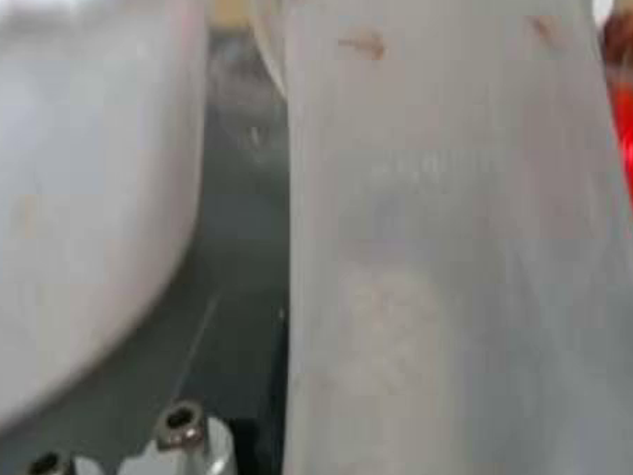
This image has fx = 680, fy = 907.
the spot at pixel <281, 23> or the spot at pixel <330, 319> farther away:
the spot at pixel <281, 23>
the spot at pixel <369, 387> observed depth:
8 centimeters
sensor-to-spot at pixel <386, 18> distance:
10 centimeters
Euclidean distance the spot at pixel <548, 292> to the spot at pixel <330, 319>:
3 centimeters
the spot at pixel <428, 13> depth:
10 centimeters
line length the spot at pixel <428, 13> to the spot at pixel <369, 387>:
5 centimeters
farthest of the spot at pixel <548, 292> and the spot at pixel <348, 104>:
the spot at pixel <348, 104>
